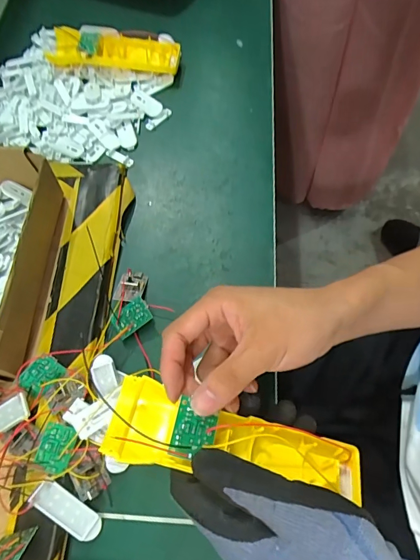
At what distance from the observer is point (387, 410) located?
40.2 cm

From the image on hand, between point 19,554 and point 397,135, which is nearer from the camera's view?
point 19,554

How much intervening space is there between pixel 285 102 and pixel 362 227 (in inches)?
21.05

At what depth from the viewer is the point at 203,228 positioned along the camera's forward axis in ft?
1.345

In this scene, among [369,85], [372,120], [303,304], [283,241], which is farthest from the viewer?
[283,241]

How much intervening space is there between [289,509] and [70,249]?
30.2cm

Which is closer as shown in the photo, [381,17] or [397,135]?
[381,17]

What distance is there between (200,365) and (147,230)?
6.85 inches

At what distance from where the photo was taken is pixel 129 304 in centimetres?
36.7

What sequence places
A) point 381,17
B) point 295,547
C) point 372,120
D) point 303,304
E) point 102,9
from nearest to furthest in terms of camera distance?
1. point 295,547
2. point 303,304
3. point 102,9
4. point 381,17
5. point 372,120

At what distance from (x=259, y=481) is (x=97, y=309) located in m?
0.221

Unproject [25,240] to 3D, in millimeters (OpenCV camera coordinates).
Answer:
(-159, -34, 343)

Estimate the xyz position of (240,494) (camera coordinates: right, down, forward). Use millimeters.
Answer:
(17, 114, 212)

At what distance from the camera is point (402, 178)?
4.369ft

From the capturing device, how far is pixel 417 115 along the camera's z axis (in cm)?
142.0

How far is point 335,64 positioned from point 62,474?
80.2cm

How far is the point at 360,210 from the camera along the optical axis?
1258 mm

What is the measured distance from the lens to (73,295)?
0.377 metres

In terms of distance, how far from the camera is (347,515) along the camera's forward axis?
0.685ft

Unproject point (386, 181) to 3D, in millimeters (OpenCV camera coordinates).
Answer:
(587, -327, 1317)

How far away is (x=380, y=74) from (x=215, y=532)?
35.20 inches

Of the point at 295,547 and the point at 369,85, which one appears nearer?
the point at 295,547

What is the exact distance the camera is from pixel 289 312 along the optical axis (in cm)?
25.8
